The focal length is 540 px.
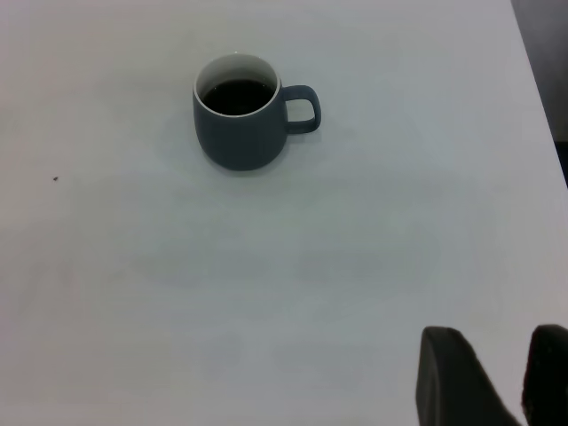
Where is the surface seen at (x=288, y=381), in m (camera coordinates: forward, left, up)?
(0.469, -0.008, -0.142)

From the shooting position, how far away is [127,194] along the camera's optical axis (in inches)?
21.93

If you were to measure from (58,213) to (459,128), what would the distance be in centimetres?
44.0

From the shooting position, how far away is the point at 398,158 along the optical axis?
59.0cm

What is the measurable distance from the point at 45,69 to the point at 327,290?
0.421 m

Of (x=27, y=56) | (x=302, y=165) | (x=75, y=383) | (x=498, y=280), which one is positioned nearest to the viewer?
(x=75, y=383)

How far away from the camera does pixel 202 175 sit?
57.1cm

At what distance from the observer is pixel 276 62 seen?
25.79 inches

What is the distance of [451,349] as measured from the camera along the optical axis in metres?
0.112

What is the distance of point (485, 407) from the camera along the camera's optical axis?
92 millimetres

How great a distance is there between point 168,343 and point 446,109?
1.320ft

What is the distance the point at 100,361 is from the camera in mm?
473

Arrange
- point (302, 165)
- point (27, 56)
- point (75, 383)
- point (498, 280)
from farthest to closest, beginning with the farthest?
point (27, 56) > point (302, 165) > point (498, 280) > point (75, 383)

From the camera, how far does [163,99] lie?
0.621m

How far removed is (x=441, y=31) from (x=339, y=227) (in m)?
0.319

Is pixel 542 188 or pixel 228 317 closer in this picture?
pixel 228 317

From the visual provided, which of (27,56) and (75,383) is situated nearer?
(75,383)

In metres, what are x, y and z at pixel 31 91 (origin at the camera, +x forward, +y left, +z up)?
(0.621, 0.282, 0.144)

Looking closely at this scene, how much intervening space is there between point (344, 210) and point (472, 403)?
0.465 m

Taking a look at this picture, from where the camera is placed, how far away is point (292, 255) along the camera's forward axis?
1.734ft

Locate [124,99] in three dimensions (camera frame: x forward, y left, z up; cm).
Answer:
(61.9, 17.6, 13.4)

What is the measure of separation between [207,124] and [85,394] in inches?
10.42
